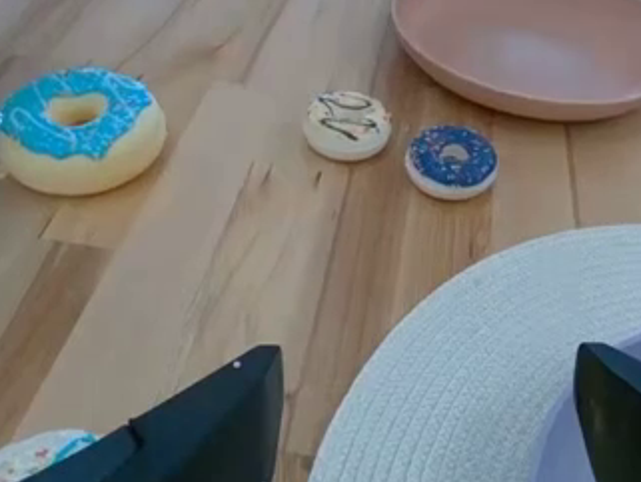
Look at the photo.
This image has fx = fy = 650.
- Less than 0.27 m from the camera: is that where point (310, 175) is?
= No.
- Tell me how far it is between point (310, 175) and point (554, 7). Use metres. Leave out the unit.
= 0.253
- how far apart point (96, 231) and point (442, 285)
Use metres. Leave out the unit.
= 0.164
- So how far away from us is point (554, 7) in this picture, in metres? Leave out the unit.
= 0.467
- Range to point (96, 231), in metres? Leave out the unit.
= 0.316
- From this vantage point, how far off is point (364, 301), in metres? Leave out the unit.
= 0.287
